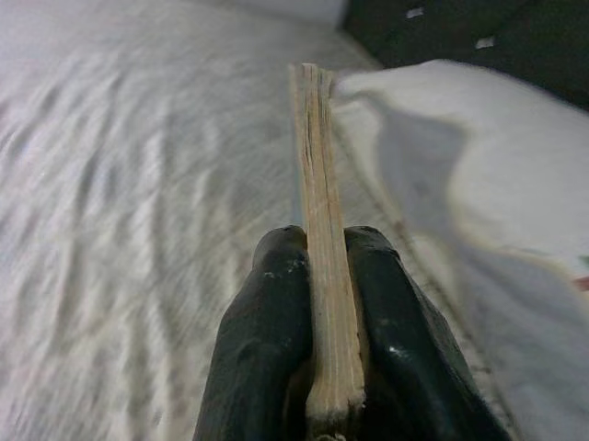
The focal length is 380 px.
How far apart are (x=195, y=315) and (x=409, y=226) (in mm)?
267

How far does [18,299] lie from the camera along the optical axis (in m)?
0.279

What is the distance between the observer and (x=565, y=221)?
0.320 metres

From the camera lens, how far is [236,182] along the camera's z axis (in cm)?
47.0

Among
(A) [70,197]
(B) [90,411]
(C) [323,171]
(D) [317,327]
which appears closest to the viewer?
(D) [317,327]

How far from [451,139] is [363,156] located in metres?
0.138

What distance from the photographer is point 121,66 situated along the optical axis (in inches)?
25.26

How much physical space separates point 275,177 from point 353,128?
151 millimetres

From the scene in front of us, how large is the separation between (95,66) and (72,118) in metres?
0.184

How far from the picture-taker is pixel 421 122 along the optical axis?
0.461 metres

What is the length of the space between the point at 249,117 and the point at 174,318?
407 mm

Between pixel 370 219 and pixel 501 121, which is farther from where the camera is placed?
pixel 370 219

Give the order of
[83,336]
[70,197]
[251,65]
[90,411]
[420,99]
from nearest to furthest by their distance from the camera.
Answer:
1. [90,411]
2. [83,336]
3. [70,197]
4. [420,99]
5. [251,65]

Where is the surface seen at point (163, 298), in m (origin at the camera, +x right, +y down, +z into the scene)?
(-0.111, 0.065, 0.312)

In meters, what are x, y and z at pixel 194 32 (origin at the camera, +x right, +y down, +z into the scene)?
(-0.246, -0.454, 0.902)

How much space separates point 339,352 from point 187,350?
0.821ft

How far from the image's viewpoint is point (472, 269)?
0.350 meters

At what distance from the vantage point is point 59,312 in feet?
0.915

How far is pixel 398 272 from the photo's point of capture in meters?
0.069

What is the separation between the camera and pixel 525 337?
298mm

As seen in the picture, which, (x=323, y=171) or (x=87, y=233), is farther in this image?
(x=87, y=233)

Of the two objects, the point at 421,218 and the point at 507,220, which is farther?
the point at 421,218

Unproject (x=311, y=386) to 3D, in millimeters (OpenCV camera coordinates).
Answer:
(2, 27, 60)
